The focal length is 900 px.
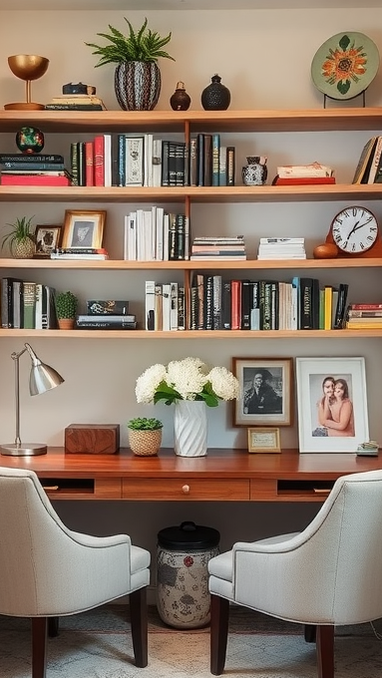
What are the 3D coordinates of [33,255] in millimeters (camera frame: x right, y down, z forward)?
(-669, -353, 3823)

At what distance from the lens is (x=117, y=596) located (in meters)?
3.13

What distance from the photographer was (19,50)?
3949 millimetres

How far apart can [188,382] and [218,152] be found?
3.15 feet

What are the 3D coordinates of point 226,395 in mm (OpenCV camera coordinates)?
(144, 227, 3605)

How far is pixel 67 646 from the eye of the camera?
137 inches

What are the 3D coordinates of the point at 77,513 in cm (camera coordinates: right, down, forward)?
(-51, 78, 400)

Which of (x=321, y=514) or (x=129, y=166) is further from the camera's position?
(x=129, y=166)

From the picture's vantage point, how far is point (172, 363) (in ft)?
12.1

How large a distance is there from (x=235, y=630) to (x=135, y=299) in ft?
4.82

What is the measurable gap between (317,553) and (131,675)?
34.3 inches

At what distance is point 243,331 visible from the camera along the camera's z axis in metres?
3.67

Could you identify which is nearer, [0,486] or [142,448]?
[0,486]

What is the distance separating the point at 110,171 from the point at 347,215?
3.27ft

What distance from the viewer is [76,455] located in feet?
12.2

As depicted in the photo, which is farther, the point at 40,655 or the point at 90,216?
the point at 90,216

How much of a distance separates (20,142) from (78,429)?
48.0 inches

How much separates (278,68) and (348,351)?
127cm

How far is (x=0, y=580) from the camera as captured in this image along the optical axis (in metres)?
2.97

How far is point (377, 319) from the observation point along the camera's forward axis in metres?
3.66

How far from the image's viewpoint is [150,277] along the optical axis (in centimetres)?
395
